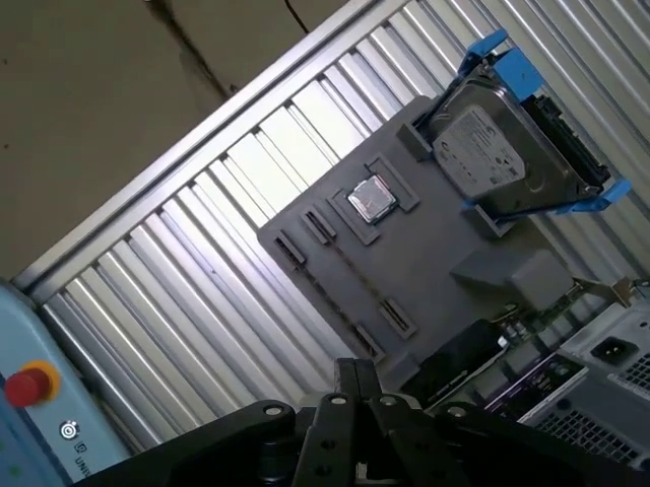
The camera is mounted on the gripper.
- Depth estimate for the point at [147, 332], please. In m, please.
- Around 0.378 m
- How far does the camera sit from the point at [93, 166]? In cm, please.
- Around 114.2 cm
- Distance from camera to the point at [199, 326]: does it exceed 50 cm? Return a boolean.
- False
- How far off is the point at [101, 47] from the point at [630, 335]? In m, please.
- Around 1.369 m
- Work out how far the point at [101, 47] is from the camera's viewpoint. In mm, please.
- Around 1137 mm
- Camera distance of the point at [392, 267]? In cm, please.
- Around 36.9 cm
